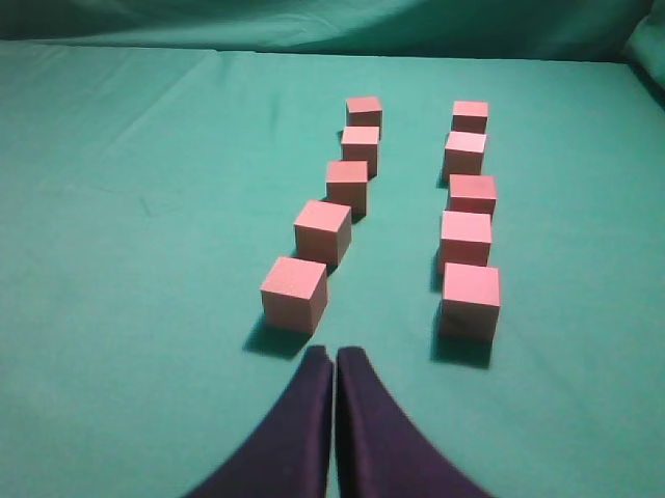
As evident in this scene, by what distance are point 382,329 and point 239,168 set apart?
0.718 feet

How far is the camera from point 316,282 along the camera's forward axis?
28.5cm

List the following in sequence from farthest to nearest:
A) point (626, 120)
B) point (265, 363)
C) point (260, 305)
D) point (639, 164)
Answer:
point (626, 120), point (639, 164), point (260, 305), point (265, 363)

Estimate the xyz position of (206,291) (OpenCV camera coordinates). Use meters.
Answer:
(-0.080, 0.038, 0.319)

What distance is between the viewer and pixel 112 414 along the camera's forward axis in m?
0.255

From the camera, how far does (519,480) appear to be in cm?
22.1

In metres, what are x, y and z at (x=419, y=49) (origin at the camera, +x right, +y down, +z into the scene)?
(0.108, -0.233, 0.657)

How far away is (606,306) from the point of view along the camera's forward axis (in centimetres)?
29.5

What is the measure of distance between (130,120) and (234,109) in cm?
10.5

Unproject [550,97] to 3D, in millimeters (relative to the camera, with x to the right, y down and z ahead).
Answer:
(224, -139, 534)

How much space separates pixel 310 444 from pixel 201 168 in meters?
0.394

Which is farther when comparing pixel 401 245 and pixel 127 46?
pixel 127 46

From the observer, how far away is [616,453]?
0.230 meters

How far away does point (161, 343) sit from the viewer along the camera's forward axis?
28.9cm

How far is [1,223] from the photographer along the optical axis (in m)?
0.392

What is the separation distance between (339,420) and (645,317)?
256 mm

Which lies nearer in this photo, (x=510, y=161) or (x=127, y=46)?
(x=510, y=161)

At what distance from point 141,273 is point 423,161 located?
245 mm

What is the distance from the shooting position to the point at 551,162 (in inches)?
17.05

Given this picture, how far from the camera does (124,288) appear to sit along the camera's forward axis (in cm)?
32.4

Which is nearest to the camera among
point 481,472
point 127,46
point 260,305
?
point 481,472

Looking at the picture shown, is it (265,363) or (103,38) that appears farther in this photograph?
(103,38)

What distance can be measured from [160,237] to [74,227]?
0.072 meters
